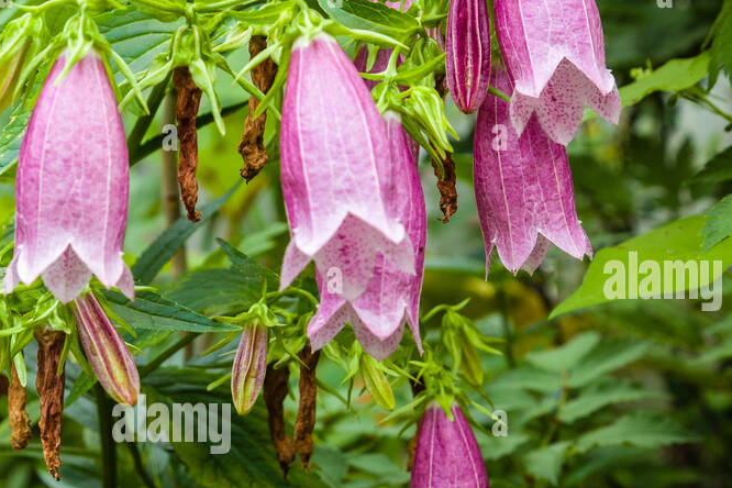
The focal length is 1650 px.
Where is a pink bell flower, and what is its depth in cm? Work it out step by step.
Pixel: (71, 187)
Endpoints: (66, 301), (84, 56)
Size in pixels = sqrt((84 - 66)**2 + (301 - 56)**2) = 246 px
True size ~ 4.8 cm
Distance from the camera = focal length * true size / size in pixels = 1650 * 4.8 / 246 = 32.2 cm
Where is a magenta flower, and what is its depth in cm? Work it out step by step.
Pixel: (337, 176)
Endpoints: (318, 35), (355, 298)
Size in pixels = sqrt((355 - 318)**2 + (298 - 35)**2) = 266 px
True size ~ 5.2 cm
Distance from the camera = focal length * true size / size in pixels = 1650 * 5.2 / 266 = 32.3 cm
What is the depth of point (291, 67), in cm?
32.4
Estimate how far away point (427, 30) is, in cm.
35.0
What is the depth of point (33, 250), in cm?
32.2
